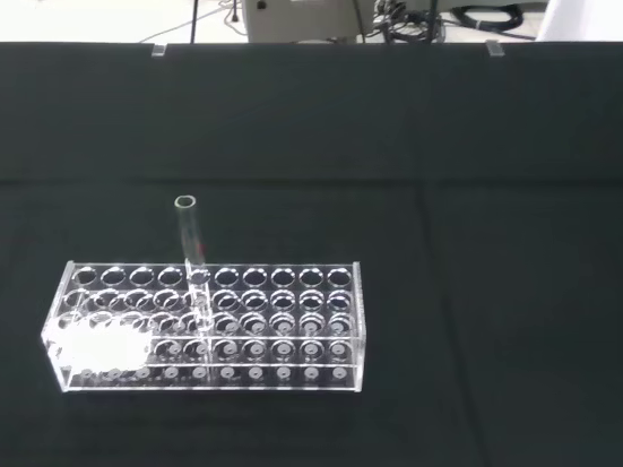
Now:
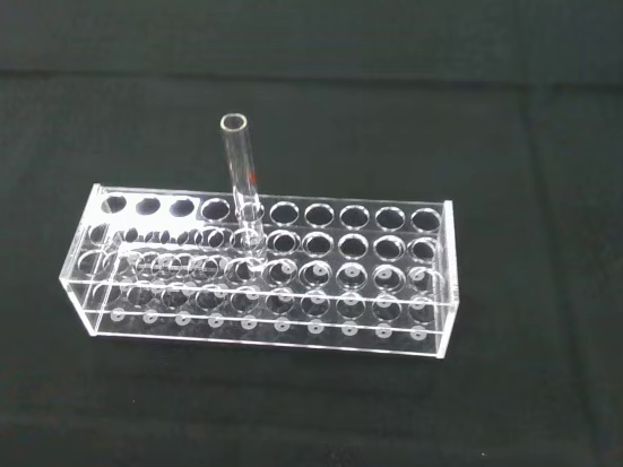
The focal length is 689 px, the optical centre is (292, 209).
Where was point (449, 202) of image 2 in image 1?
[357, 263]
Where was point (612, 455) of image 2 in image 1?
[495, 458]
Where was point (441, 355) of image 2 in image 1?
[358, 389]
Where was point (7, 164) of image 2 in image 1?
out of view
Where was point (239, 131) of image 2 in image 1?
[189, 208]
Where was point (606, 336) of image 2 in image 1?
[488, 368]
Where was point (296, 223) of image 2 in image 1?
[236, 284]
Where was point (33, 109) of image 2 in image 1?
[8, 210]
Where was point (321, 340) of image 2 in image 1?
[260, 383]
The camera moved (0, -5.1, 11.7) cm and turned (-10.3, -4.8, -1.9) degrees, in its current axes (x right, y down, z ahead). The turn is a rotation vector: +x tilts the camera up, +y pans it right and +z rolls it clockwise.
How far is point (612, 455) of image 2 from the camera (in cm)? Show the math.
Match in image 1: (495, 458)
Lens distortion: small
With the camera's turn undone = (495, 458) rotated by (10.3, 4.8, 1.9) degrees = (542, 337)
Parallax in y = 337 - 455 = -118 px
Pixels from centre = 337 - 209 = 128 px
Depth = (focal length * move down - pixels from centre * move ahead) / parallax = (689 * (-5.1) - 128 * 11.7) / (-118) = (-3513.9 - 1497.6) / (-118) = -5011.5 / (-118) = 42.5 cm
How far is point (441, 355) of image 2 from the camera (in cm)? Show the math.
Match in image 1: (358, 389)
Lens distortion: small
With the camera's turn undone = (358, 389) rotated by (10.3, 4.8, 1.9) degrees = (410, 265)
Parallax in y = 265 - 355 = -90 px
Pixels from centre = 265 - 209 = 56 px
Depth = (focal length * move down - pixels from centre * move ahead) / parallax = (689 * (-5.1) - 56 * 11.7) / (-90) = (-3513.9 - 655.2) / (-90) = -4169.1 / (-90) = 46.3 cm
